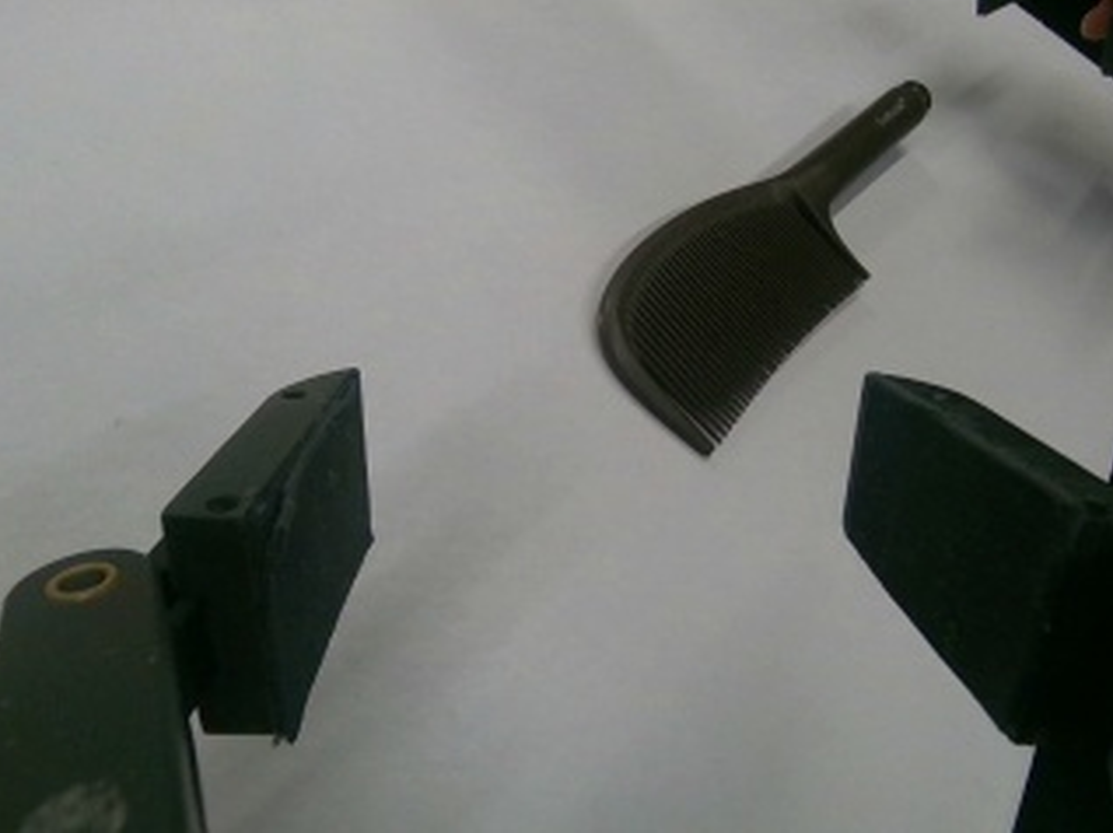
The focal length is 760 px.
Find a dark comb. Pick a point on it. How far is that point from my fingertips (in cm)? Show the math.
Where the fingertips would meet: at (600, 426), depth: about 11.2 cm
Dark comb: at (740, 274), depth: about 22.4 cm
Forward = object depth - fingertip depth = 22.4 - 11.2 = 11.2 cm
Right of the fingertips: about 5.1 cm
Down from the fingertips: about -4.3 cm
Straight-line distance = sqrt(forward^2 + right^2 + down^2) = sqrt(11.2^2 + 5.1^2 + (-4.3)^2) = 13.0 cm
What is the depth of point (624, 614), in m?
0.158
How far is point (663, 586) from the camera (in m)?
0.166
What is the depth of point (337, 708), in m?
0.129
